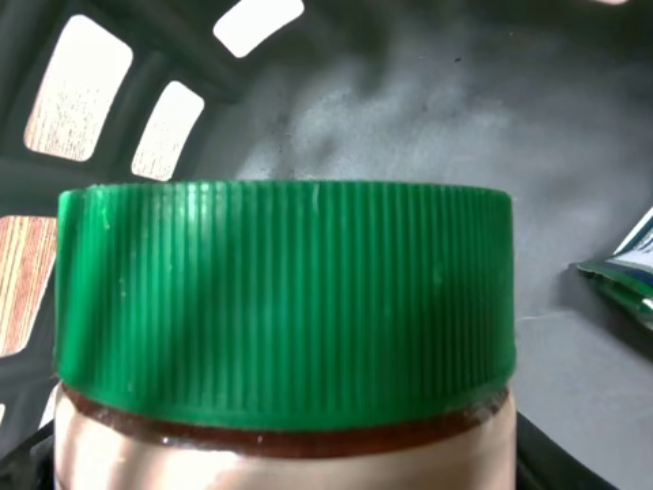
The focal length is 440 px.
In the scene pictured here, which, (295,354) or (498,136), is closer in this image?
(295,354)

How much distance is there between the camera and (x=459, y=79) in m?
0.10

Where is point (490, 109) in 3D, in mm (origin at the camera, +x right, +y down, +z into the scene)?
(36, -30, 100)

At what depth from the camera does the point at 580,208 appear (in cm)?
9.8

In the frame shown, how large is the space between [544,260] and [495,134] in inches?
1.16

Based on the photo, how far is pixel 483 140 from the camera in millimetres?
101

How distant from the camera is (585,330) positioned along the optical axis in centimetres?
9.8

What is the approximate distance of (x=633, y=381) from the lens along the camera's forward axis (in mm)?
96

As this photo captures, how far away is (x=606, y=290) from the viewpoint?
0.319ft

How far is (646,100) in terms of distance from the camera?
9.3cm

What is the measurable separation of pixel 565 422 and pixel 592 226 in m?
0.04

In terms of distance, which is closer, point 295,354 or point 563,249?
point 295,354

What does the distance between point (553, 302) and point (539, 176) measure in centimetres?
2.7

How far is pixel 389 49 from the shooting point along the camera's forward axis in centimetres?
10.0

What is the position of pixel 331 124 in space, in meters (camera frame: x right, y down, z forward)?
(0.001, -0.029, 0.107)

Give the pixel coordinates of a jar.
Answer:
(282, 456)

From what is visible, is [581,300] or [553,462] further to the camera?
[581,300]

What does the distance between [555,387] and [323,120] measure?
8.0cm
